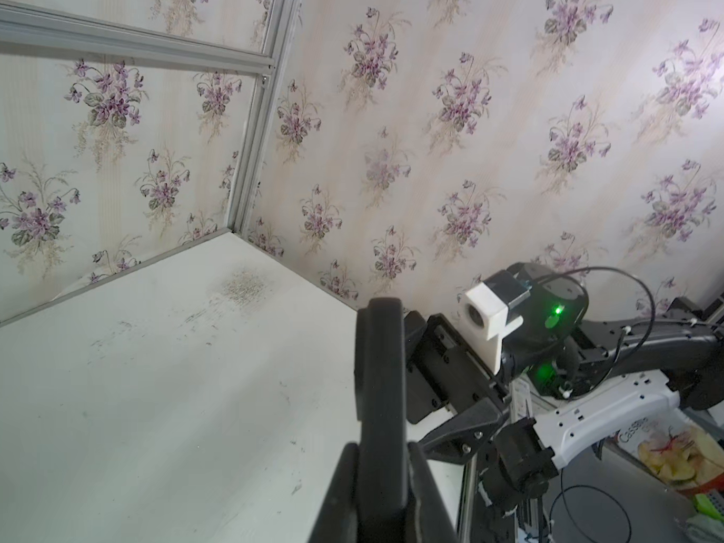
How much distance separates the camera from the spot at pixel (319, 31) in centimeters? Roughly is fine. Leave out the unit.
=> 75
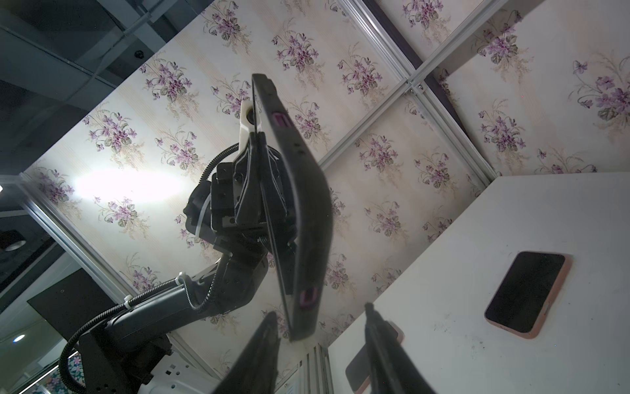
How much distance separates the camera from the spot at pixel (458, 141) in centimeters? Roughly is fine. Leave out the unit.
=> 70
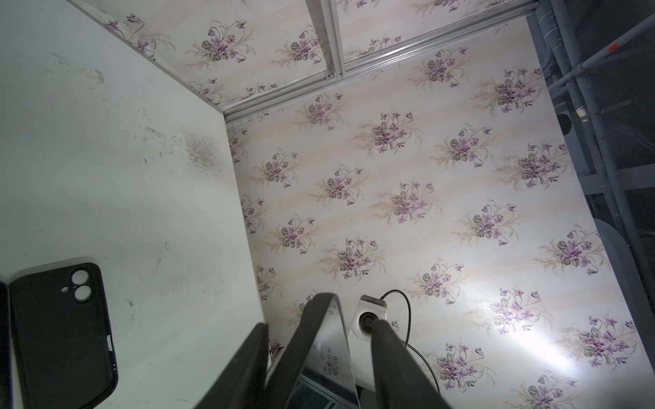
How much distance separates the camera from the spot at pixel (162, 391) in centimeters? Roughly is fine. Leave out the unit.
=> 34
